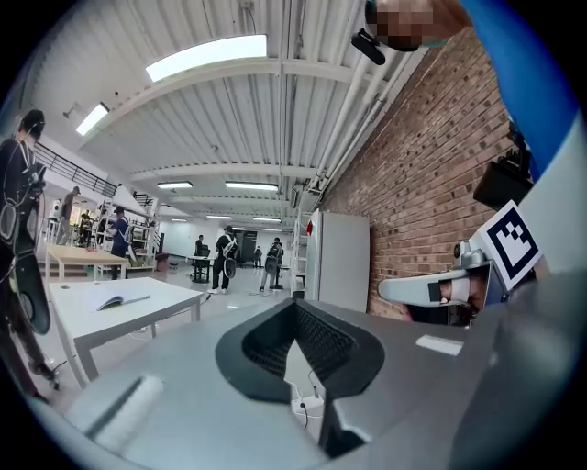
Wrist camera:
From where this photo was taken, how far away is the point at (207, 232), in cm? 511.9 cm or so.
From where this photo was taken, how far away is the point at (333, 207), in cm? 271.6 cm or so.
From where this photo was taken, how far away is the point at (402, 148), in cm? 89.6 cm or so.
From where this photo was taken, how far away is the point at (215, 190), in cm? 403.1 cm or so.
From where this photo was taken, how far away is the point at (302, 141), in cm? 206.7 cm or so.
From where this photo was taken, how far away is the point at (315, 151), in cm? 229.2 cm or so.
